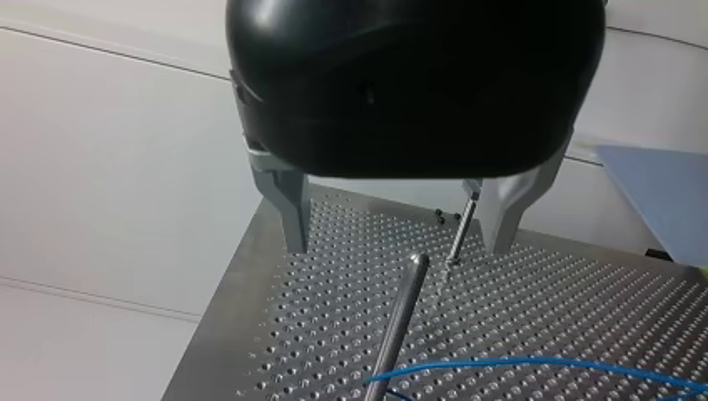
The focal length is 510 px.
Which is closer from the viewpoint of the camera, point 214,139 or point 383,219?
point 383,219

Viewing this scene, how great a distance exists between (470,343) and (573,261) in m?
0.313

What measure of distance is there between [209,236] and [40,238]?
0.439m

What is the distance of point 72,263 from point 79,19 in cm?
62.3

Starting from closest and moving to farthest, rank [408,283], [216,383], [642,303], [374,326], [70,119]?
[408,283]
[216,383]
[374,326]
[642,303]
[70,119]

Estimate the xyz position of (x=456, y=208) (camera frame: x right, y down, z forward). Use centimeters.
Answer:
(23.6, -2.1, 123.5)

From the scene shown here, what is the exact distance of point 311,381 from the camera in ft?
1.276

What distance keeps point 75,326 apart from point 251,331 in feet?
3.610

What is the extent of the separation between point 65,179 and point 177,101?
14.21 inches

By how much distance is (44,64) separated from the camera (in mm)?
1135

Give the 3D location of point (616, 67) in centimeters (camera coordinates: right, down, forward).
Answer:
(67.4, -39.0, 133.5)

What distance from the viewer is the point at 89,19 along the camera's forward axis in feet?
4.199

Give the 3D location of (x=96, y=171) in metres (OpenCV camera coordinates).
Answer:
(-0.641, -0.110, 1.238)

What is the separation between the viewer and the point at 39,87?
1.157 m

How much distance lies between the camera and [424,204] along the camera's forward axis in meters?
1.234

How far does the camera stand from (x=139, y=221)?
4.241ft

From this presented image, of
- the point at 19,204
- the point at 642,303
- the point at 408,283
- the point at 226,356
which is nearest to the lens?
the point at 408,283

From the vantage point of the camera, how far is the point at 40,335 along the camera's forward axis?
125.0 centimetres

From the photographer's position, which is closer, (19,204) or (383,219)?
(383,219)

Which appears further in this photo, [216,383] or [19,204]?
[19,204]

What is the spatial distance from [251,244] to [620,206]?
40.45 inches

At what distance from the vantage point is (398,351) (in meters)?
0.290

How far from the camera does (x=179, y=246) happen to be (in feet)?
4.336
